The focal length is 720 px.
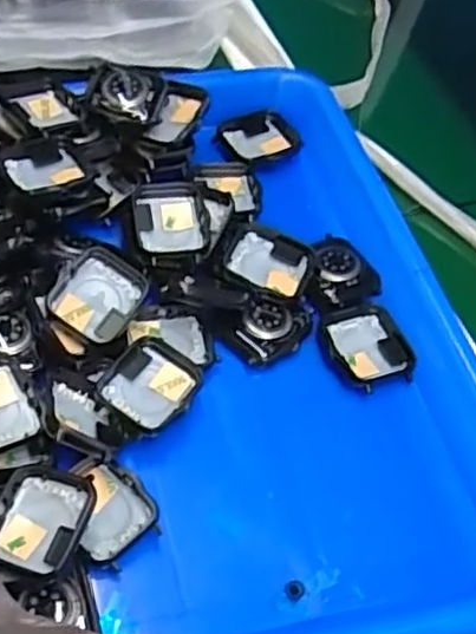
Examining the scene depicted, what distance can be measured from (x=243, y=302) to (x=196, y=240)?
46 millimetres

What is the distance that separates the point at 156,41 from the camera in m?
0.463

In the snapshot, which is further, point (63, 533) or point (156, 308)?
point (156, 308)

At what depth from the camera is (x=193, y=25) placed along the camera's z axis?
465 millimetres

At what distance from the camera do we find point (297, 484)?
33.2cm

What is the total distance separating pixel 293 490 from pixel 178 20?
294 millimetres

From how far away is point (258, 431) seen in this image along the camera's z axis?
1.127ft

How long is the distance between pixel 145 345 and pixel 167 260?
0.053 meters

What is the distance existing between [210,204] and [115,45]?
0.139 m

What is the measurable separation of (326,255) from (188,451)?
0.129m

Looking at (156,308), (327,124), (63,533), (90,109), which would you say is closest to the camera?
(63,533)

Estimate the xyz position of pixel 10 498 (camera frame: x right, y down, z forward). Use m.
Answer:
(-0.092, 0.073, 0.274)

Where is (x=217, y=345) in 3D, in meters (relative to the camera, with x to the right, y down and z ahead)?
(-0.011, 0.015, 0.358)

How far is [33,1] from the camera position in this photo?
439mm

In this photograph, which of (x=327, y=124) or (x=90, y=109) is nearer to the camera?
(x=90, y=109)

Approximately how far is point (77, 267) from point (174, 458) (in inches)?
3.99

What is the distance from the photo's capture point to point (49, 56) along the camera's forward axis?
44.4 centimetres

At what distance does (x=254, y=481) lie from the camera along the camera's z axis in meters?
0.328

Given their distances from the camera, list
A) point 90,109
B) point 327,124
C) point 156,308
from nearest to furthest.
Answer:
point 156,308
point 90,109
point 327,124

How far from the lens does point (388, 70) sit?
3.581 ft

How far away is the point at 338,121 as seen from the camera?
46.5cm

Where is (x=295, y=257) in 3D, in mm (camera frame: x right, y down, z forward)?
(28, -28, 384)

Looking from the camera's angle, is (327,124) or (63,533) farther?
(327,124)
